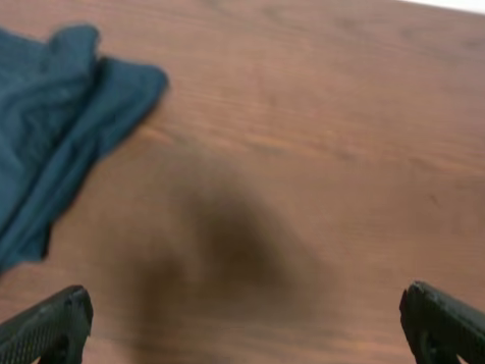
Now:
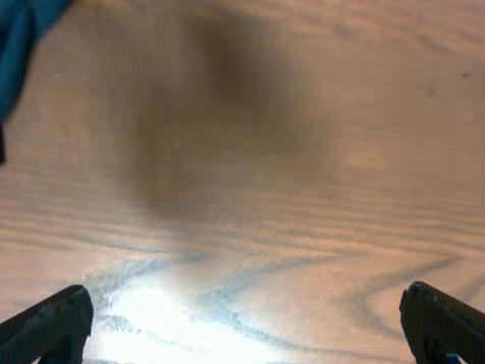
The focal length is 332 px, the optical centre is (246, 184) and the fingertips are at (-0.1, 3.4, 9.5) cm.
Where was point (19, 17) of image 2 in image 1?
[89, 143]
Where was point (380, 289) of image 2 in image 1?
out of view
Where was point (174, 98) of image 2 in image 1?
[205, 208]
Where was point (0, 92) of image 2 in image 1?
[61, 194]
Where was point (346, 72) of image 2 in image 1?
[352, 186]
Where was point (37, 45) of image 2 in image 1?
[96, 165]
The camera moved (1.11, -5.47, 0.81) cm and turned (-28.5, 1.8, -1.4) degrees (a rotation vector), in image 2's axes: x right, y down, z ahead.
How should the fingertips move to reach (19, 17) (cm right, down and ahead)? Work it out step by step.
In image 1: (89, 143)
Lens distortion: small
Corrected for the turn = (89, 143) rotated by (28.5, -1.8, 1.4) degrees = (42, -62)
Shift in y = -62 - 17 = -79 px
Pixels from centre = -62 - 184 = -246 px
Depth = (focal length * move down - pixels from centre * move ahead) / shift = (332 * (-5.47) - (-246) * 0.81) / (-79) = (-1816.04 - (-199.26)) / (-79) = -1616.78 / (-79) = 20.5 cm
Right of the camera: about -14.2 cm
Down from the camera: about -10.4 cm
Offset = (right, down, depth) - fingertips = (-14.2, -10.4, 20.5) - (-0.1, 3.4, 9.5) = (-14.1, -13.8, 11.0) cm
Between the fingers? no
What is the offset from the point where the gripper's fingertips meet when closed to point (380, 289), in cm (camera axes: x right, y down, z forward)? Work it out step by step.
In image 1: out of view, so can't triangulate
Depth: about 26.7 cm
Right of the camera: about 10.8 cm
Down from the camera: about 8.6 cm
Offset = (right, down, depth) - fingertips = (10.8, 8.6, 26.7) - (-0.1, 3.4, 9.5) = (10.9, 5.2, 17.2) cm
Between the fingers? no
